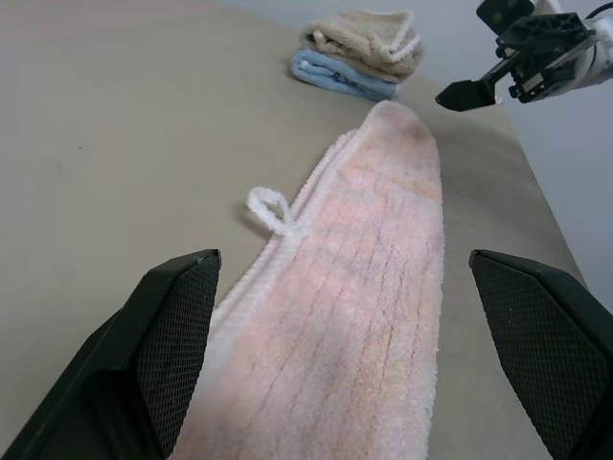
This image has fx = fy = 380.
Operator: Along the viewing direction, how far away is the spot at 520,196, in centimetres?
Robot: 39 cm
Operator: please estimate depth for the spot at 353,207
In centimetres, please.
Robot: 28 cm
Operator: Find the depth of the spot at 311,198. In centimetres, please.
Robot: 27 cm
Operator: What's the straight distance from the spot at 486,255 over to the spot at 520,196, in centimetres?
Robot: 34 cm
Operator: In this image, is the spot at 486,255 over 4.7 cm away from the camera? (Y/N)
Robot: Y
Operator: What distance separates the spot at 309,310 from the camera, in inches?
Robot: 8 in
